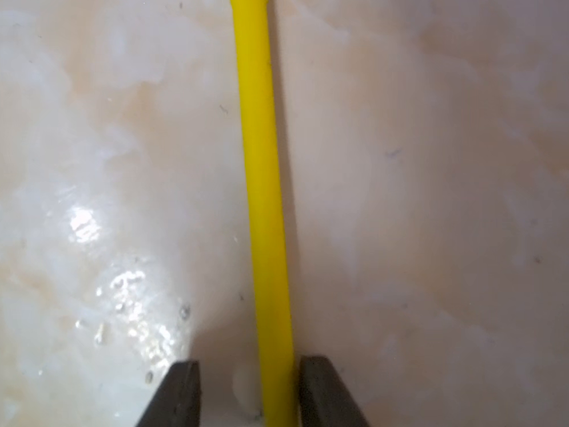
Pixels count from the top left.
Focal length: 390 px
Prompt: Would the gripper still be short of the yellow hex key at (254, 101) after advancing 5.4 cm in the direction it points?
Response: No.

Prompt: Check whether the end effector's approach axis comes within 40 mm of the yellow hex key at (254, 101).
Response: No.

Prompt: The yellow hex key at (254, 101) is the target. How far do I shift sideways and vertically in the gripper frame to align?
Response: Right: 0.2 cm, then up: 6.2 cm.

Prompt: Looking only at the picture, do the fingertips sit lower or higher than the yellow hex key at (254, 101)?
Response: Lower.

